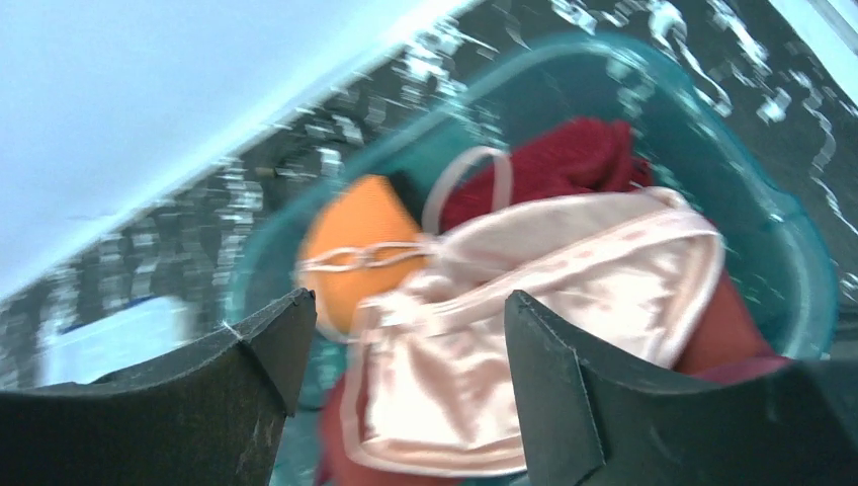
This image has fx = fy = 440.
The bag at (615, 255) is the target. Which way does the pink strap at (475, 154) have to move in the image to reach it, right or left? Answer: right
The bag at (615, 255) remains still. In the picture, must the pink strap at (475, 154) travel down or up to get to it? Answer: down
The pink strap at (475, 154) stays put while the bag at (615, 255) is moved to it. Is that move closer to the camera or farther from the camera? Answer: farther
